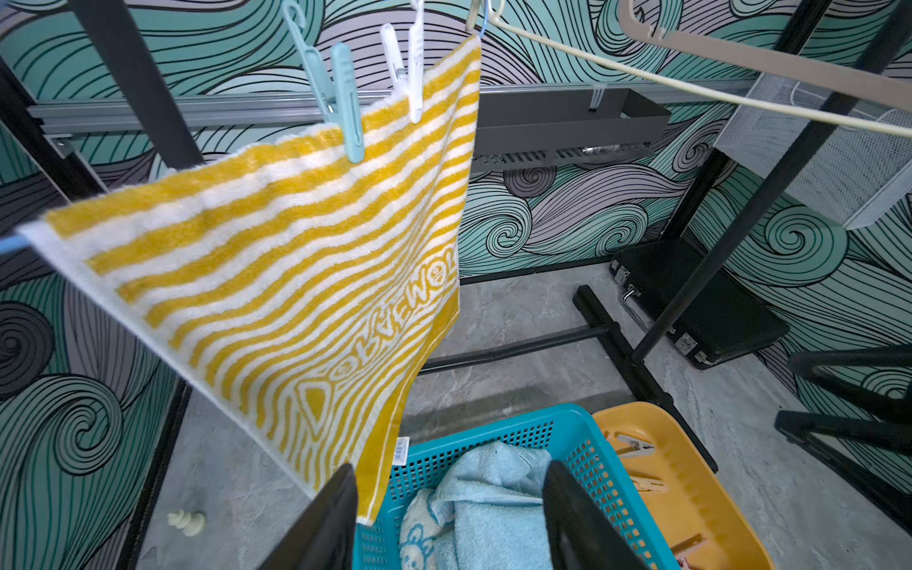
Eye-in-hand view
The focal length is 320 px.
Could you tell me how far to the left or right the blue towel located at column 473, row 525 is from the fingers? Lining my fingers up with the blue towel located at column 473, row 525 takes a sideways move of 2.7 cm right.
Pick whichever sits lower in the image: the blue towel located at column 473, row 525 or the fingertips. In the image, the blue towel located at column 473, row 525 appears lower than the fingertips.
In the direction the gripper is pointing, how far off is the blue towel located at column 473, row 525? Along the gripper's pointing direction, the blue towel located at column 473, row 525 lies ahead of the fingertips by 15.5 cm.
